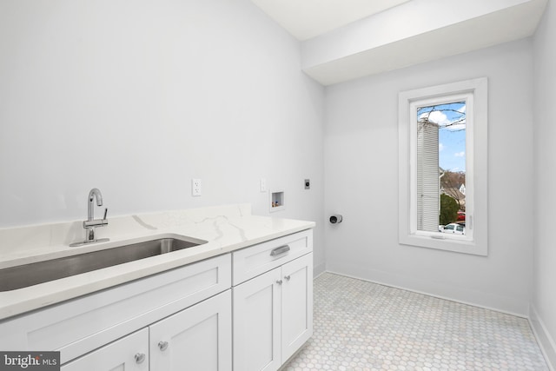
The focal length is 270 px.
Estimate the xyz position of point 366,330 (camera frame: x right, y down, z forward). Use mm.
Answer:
(667, 1097, 2006)

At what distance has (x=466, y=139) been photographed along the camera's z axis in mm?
2500

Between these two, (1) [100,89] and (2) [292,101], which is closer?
(1) [100,89]

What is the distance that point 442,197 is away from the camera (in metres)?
2.71

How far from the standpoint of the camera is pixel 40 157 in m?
1.20

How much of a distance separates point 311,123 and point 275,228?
180 cm

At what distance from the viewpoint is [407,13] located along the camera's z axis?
7.22 ft

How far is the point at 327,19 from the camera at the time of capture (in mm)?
2475

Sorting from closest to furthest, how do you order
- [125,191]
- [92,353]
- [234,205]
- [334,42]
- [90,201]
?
[92,353], [90,201], [125,191], [234,205], [334,42]

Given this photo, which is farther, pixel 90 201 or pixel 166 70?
pixel 166 70

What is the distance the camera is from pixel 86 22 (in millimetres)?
1325

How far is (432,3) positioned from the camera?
2.09 m

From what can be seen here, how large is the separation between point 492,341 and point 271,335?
5.35 feet

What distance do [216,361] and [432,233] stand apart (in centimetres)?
244

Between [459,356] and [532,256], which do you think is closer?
[459,356]

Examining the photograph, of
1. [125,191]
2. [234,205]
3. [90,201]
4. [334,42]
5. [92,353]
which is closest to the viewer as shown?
[92,353]

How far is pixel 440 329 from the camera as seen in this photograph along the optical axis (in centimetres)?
202

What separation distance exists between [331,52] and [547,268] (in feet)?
7.89

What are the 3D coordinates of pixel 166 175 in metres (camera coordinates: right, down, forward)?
(-0.70, -0.06, 1.66)

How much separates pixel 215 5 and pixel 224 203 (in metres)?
1.47

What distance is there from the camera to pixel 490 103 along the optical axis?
7.54 ft

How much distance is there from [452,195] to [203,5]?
275 centimetres

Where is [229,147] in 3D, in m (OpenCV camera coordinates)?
(-0.38, -0.30, 2.07)
